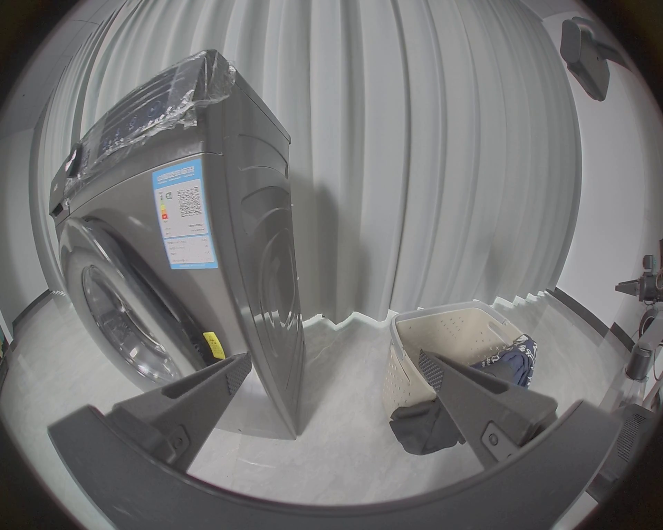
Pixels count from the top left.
In camera coordinates, the dark grey washing machine located at <207, 242> has a depth of 16 centimetres.
The spot at pixel <352, 237> lies at a distance from the dark grey washing machine located at <207, 242> of about 65 centimetres.
The camera sees the spot at pixel <228, 323> at a depth of 20 centimetres.
